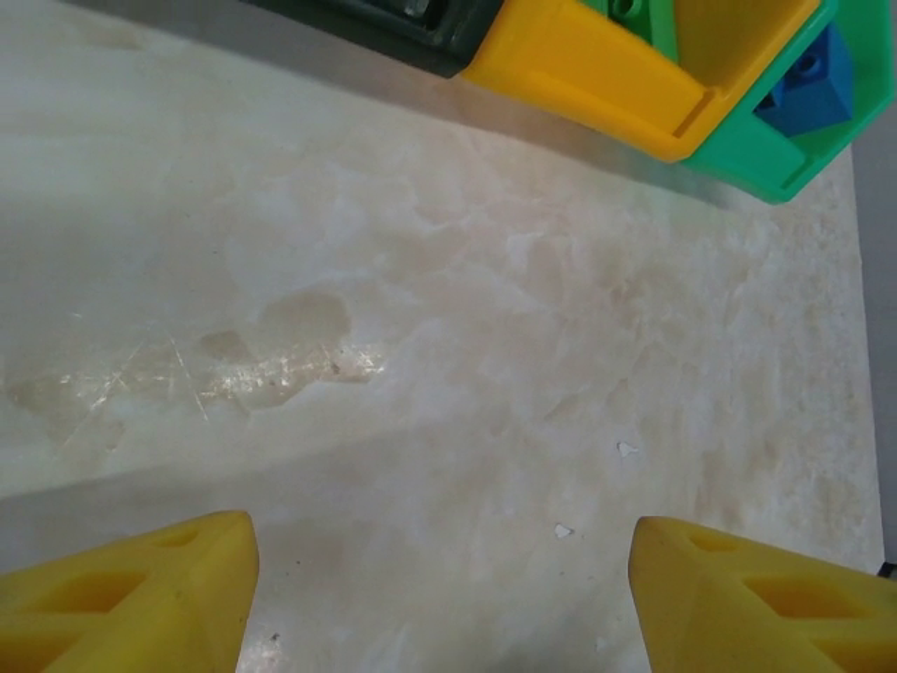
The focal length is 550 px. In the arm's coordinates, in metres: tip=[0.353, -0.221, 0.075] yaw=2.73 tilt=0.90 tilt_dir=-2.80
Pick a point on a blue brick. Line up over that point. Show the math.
Blue brick: at (810, 98)
Where the gripper would land: (283, 497)
Error right in the image ≈ 0.214 m
Error up in the image ≈ 0.161 m
Image right, in the arm's axes = (cos(yaw), sin(yaw)) = (cos(2.73), sin(2.73)) = (-0.916, 0.400)
Image up, in the arm's axes = (-sin(yaw), cos(yaw)) = (-0.400, -0.916)
Move = error right × image right + error up × image up = 0.214 × (-0.916, 0.400) + 0.161 × (-0.400, -0.916) = (-0.260, -0.062) m
Goal = tip + move = (0.353, -0.221) + (-0.260, -0.062) = (0.093, -0.283) m
Length of the move = √((-0.260)² + (-0.062)²) = 0.267 m
Lined up to begin with (within 0.02 m)? 0.267 ≥ 0.02, so no
